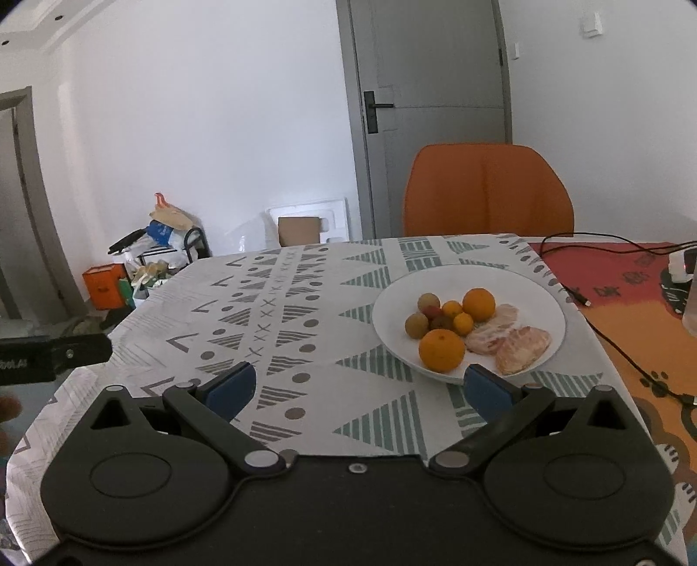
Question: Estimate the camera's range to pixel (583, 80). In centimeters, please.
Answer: Around 77.6 centimeters.

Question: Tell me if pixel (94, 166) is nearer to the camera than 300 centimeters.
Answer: yes

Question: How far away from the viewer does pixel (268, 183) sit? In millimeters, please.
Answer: Close to 1761 millimeters.

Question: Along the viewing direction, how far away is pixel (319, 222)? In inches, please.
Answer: Depth: 71.8 inches.

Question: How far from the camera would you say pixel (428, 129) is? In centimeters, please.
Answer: 157.1 centimeters or so.

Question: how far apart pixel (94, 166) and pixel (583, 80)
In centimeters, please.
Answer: approx 291.2 centimeters

